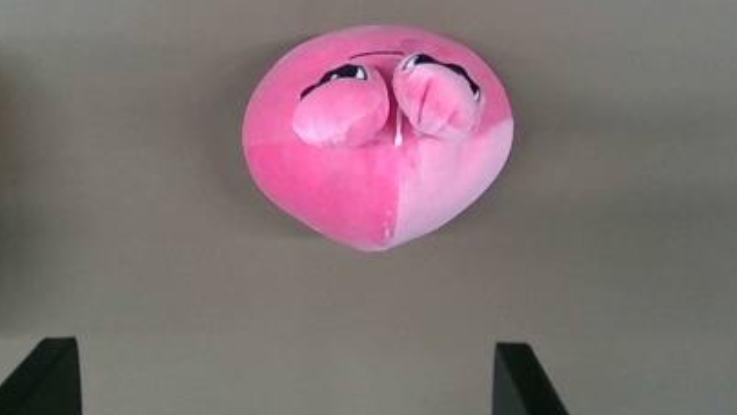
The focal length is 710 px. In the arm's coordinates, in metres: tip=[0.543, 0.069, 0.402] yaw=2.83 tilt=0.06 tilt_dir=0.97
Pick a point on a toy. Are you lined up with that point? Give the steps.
Toy: pixel (377, 135)
Spot straight below the gripper: (324, 142)
Gap right in the image: about 0.031 m
Gap up in the image: about -0.004 m
Image right, in the arm's axes = (cos(yaw), sin(yaw)) = (cos(2.83), sin(2.83)) = (-0.952, 0.307)
Image up, in the arm's axes = (-sin(yaw), cos(yaw)) = (-0.307, -0.952)
Move = gap right * image right + gap up * image up = 0.031 * (-0.952, 0.307) + (-0.004) * (-0.307, -0.952) = (-0.028, 0.013) m
Target = tip + move = (0.543, 0.069) + (-0.028, 0.013) = (0.515, 0.082) m
Length of the move = sqrt((-0.028)^2 + 0.013^2) = 0.031 m
Lined up (within 0.02 m)? 0.031 >= 0.02, so no
